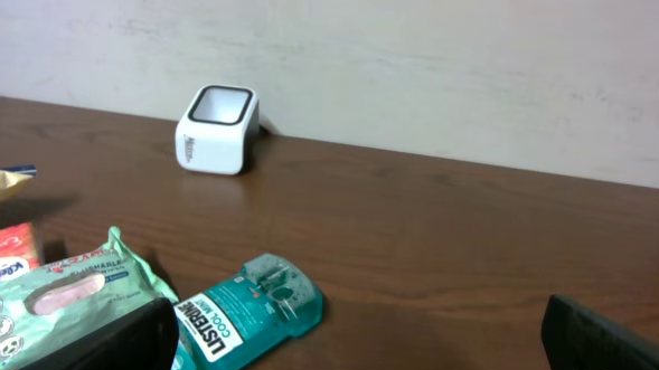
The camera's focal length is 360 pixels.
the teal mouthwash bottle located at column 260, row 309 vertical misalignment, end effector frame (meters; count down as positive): 0.110
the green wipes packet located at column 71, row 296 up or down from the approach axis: down
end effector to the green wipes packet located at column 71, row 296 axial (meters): 0.124
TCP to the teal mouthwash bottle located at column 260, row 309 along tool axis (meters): 0.134
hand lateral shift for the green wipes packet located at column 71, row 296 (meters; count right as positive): -0.196
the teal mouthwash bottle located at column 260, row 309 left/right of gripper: left
